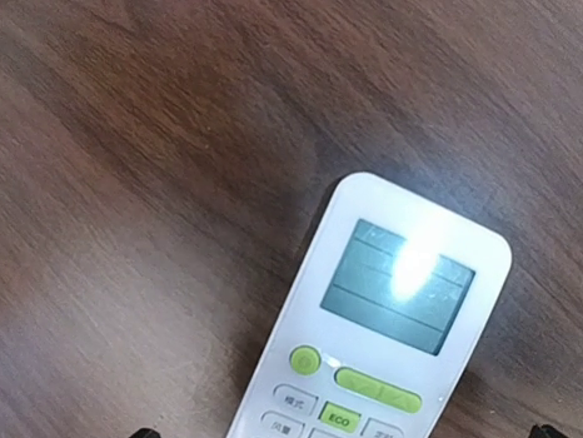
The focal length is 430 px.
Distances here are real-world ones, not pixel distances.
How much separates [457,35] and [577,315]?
0.106 m

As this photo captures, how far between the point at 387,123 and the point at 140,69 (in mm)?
87

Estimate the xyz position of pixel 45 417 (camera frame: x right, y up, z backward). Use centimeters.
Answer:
(-10.1, -7.7, -13.9)

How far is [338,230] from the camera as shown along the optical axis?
11.3 cm

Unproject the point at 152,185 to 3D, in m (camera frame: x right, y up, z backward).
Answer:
(-0.046, 0.011, -0.136)

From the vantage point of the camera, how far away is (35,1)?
0.144m

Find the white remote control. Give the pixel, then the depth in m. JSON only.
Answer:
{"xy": [364, 373], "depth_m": 0.111}

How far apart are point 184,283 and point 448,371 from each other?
85 mm

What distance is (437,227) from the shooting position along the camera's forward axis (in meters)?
0.111

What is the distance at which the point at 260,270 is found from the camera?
0.432ft

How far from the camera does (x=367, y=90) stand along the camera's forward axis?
0.130 m

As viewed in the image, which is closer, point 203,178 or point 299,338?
point 299,338

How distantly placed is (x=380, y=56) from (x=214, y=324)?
10.2 cm

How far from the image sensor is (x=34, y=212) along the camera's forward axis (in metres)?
0.140

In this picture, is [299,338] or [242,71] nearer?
[299,338]

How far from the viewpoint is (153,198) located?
13.6 centimetres

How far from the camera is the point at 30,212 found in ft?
0.461
